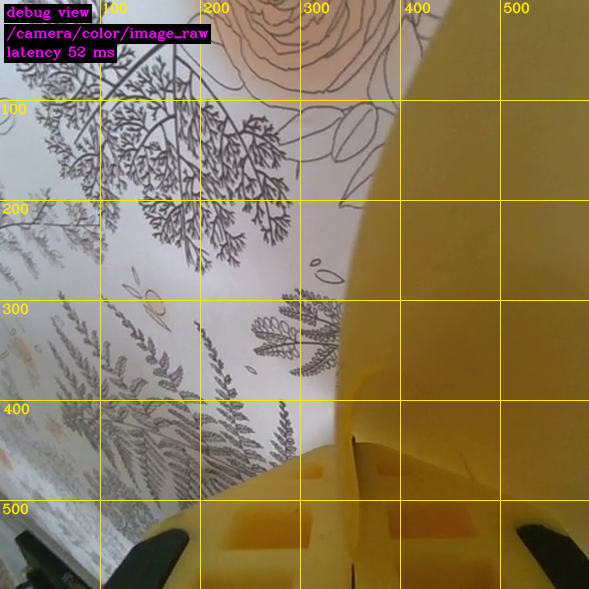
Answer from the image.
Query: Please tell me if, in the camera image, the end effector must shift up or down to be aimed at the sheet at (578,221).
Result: The answer is up.
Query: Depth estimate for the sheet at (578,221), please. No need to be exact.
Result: The sheet at (578,221) sits about 6 cm away.
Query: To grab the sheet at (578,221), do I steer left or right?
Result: Right, that's it.
